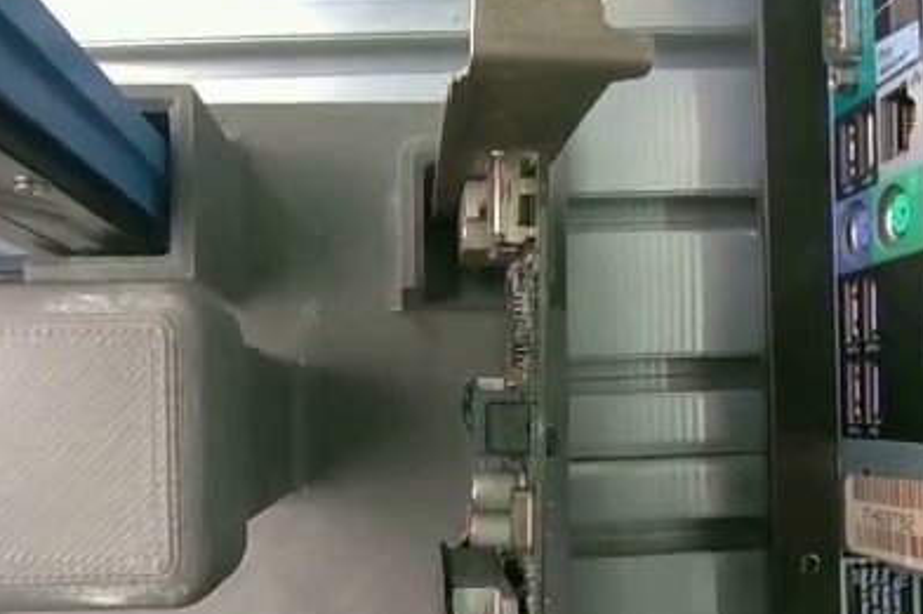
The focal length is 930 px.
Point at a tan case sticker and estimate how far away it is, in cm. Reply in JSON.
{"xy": [895, 516], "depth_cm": 18.8}
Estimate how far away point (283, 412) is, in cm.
20.3
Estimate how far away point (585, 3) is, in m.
0.10
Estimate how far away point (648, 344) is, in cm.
23.0
